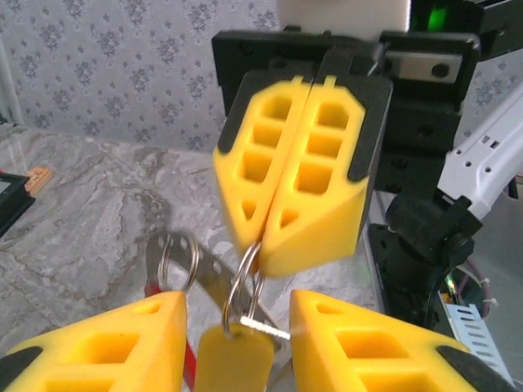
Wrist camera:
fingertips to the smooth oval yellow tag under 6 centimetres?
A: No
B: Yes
B
